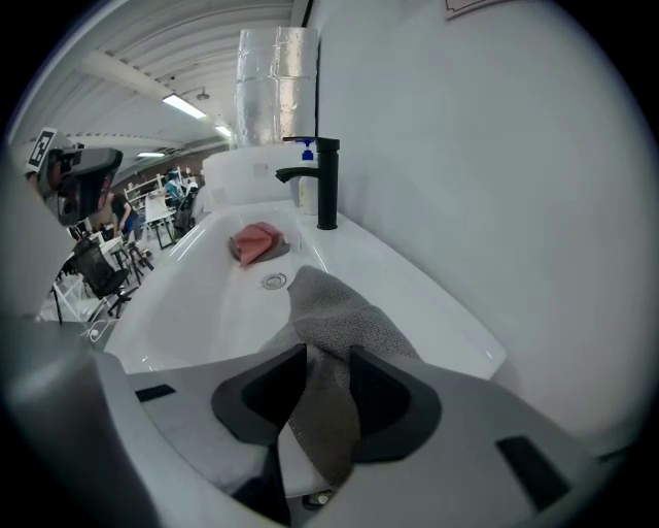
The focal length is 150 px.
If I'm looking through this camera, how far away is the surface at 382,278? I'd say 19 centimeters.
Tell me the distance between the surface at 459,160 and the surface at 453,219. 7 centimeters or so.
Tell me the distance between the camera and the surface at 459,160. Around 12 centimeters.
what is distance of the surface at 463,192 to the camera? Somewhere near 13 centimeters.
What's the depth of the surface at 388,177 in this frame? It's about 25 centimeters away.
